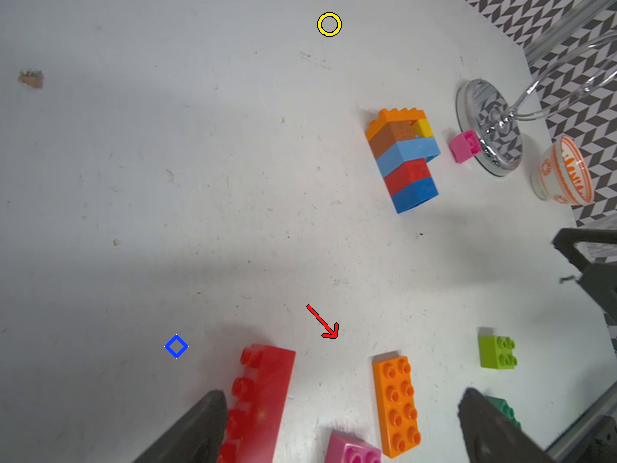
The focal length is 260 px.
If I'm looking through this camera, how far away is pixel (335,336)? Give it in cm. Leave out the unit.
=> 19.6
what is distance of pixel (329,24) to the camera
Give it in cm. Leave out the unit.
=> 30.0
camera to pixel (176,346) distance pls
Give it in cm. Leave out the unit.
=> 15.2
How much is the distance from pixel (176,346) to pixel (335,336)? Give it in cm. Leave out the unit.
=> 10.8
